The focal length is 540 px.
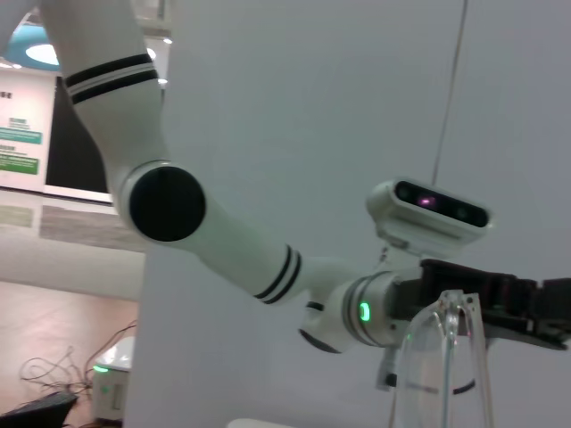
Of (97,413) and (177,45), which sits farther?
(97,413)

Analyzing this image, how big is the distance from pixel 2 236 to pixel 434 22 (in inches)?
129.89

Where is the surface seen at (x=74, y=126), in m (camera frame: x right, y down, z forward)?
(-1.623, -0.672, 4.070)

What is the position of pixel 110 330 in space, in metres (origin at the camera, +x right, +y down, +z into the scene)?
(-0.772, 0.487, 2.313)

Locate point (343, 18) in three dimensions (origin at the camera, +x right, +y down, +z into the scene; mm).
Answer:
(66, -257, 706)

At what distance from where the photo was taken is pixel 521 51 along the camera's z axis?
0.688 meters

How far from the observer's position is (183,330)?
771 mm

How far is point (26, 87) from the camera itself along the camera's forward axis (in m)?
4.169

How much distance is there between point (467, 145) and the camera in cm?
70.6

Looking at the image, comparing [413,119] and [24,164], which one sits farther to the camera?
[24,164]

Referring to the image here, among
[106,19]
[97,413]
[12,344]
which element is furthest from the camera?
[12,344]

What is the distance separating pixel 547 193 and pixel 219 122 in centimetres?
43.8

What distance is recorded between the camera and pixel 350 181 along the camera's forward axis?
0.724m

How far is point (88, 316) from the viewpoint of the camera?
2415 mm

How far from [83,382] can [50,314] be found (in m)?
0.354

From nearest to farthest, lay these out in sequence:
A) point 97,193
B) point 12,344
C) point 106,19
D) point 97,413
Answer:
point 106,19 → point 97,413 → point 12,344 → point 97,193

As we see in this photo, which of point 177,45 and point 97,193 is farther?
point 97,193

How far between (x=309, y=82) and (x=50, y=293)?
7.398 feet

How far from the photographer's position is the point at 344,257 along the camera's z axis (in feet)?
2.392

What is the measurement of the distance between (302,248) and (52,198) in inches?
150.57

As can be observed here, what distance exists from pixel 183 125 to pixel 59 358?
1.767 metres

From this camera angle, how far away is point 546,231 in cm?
70.1

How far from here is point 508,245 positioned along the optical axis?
70.9 centimetres
